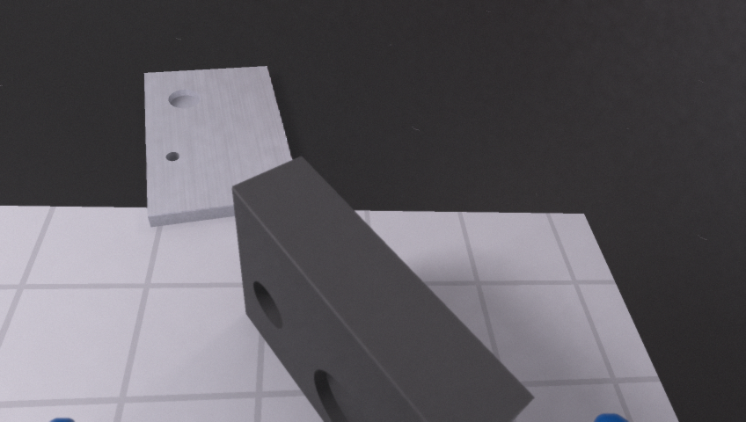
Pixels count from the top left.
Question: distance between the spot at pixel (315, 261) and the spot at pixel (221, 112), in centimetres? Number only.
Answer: 18

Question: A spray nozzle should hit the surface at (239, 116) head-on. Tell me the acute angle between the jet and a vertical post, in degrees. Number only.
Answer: 0

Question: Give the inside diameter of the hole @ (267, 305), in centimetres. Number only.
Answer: 2

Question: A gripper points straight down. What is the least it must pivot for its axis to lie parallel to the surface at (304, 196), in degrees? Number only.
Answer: 90

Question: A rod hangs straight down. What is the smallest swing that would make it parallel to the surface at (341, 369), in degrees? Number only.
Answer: 0

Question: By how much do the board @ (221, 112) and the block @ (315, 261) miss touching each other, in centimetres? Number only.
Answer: 5

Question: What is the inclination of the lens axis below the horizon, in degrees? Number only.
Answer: 49

